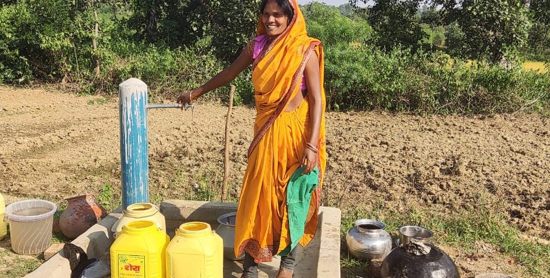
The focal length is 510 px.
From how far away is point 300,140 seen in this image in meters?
2.67

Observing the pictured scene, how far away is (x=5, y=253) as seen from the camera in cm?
342

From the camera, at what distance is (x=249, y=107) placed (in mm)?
9081

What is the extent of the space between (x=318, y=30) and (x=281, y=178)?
9.33 m

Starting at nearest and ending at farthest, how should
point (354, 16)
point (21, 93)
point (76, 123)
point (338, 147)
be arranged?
point (338, 147)
point (76, 123)
point (21, 93)
point (354, 16)

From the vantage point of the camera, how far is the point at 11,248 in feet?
11.5

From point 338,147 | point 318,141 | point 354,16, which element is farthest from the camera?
point 354,16

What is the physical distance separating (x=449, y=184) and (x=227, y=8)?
6.72 metres

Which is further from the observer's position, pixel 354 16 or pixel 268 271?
pixel 354 16

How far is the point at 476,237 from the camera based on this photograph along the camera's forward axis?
156 inches

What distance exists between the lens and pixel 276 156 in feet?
8.65

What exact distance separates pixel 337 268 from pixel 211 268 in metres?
0.65

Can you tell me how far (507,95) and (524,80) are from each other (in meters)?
0.48

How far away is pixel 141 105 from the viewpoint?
3.12 metres

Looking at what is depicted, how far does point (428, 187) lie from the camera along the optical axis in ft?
16.1

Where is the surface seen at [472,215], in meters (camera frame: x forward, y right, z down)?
(4.31, 1.67, 0.65)

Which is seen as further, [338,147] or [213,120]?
[213,120]

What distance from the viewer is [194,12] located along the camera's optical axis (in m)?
10.9

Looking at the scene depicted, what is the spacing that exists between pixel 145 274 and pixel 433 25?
11.3m

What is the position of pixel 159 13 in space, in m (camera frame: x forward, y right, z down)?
(11.55, -2.64, -2.87)

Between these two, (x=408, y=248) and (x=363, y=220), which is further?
(x=363, y=220)

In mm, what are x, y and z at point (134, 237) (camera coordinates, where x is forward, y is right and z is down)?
(2464, -687, 480)

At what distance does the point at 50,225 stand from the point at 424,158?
13.2 ft
